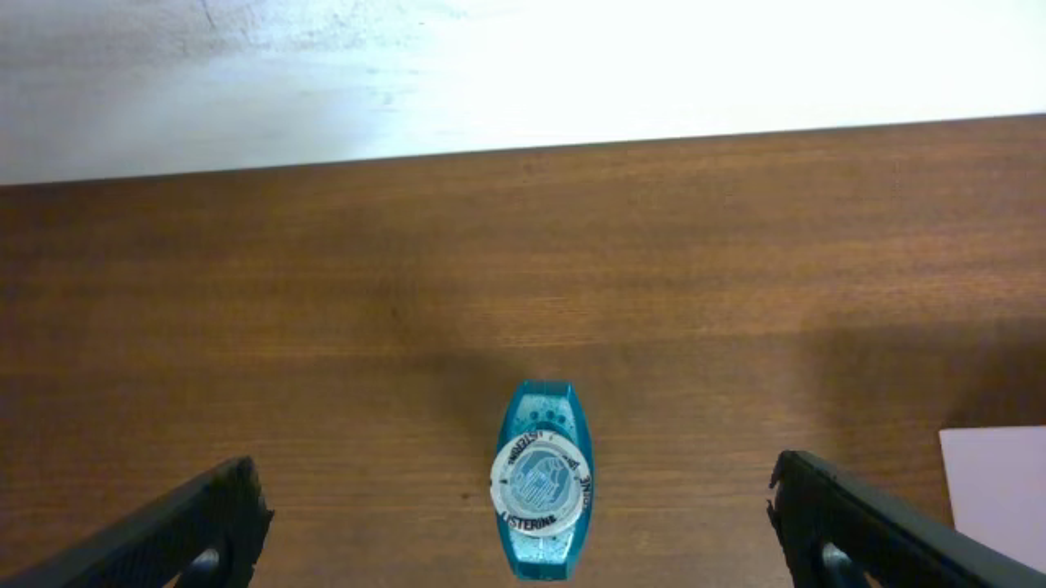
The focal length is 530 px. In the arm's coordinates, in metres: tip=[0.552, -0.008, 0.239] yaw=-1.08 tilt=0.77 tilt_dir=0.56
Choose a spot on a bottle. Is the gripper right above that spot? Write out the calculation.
Bottle: at (543, 472)
Spot straight below the gripper: (536, 477)
Error right in the image ≈ 0.002 m
Error up in the image ≈ 0.001 m
Image right, in the arm's axes = (cos(yaw), sin(yaw)) = (cos(-1.08), sin(-1.08)) = (0.471, -0.882)
Image up, in the arm's axes = (-sin(yaw), cos(yaw)) = (0.882, 0.471)
Move = error right * image right + error up * image up = 0.002 * (0.471, -0.882) + 0.001 * (0.882, 0.471) = (0.002, -0.001) m
Goal = tip + move = (0.552, -0.008) + (0.002, -0.001) = (0.554, -0.009) m
Distance to move = sqrt(0.002^2 + (-0.001)^2) = 0.002 m
Lined up (within 0.02 m)? 0.002 < 0.02, so yes
